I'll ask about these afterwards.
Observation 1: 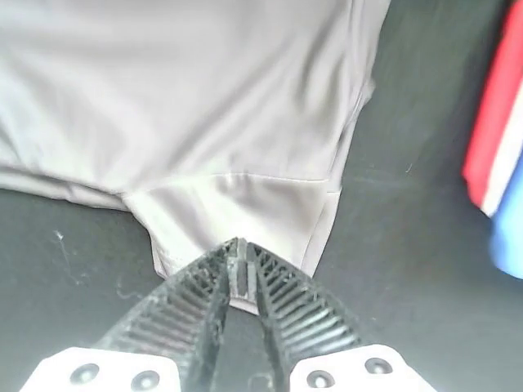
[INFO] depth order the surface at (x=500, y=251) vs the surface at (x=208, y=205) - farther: the surface at (x=208, y=205)
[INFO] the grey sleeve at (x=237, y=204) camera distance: 26.0 cm
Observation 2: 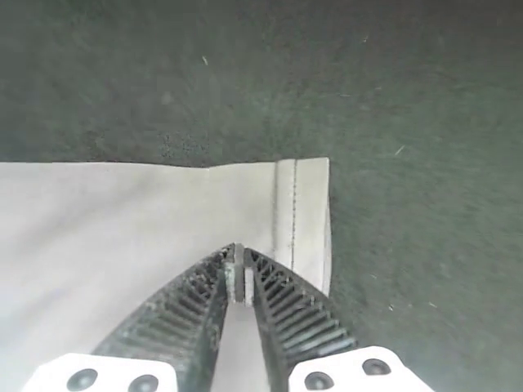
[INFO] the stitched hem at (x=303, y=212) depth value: 15.5 cm
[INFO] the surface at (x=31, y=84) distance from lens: 17.4 cm
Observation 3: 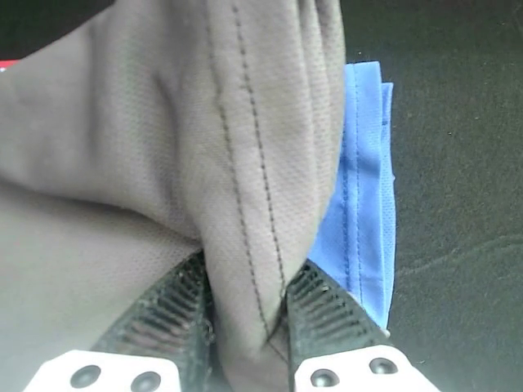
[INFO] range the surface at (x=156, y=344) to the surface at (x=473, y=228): 22.3 cm
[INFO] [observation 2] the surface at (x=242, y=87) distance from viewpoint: 16.6 cm
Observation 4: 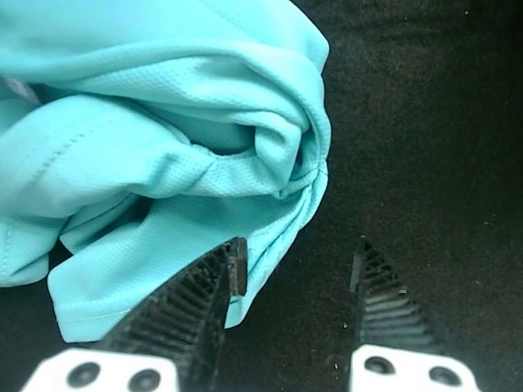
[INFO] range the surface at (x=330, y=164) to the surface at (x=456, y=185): 5.5 cm
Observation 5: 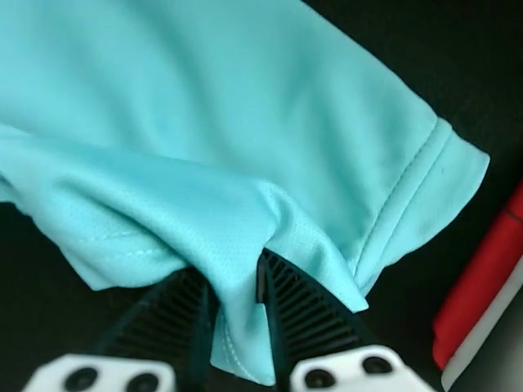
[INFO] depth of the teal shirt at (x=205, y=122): 14.6 cm
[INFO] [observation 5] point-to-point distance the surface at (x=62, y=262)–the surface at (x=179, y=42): 10.7 cm
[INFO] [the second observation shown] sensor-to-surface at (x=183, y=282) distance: 10.6 cm
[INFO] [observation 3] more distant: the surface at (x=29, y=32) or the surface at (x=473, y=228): the surface at (x=473, y=228)
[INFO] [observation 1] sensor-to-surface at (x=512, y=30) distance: 23.5 cm
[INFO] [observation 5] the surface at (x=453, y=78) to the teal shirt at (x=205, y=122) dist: 11.9 cm
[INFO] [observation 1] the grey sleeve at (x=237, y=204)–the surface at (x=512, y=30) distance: 21.0 cm
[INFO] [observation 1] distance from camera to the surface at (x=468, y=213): 26.2 cm
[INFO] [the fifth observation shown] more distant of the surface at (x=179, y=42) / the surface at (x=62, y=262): the surface at (x=62, y=262)
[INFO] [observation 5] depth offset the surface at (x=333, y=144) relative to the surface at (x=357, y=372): 7.5 cm
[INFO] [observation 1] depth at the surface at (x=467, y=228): 26.3 cm
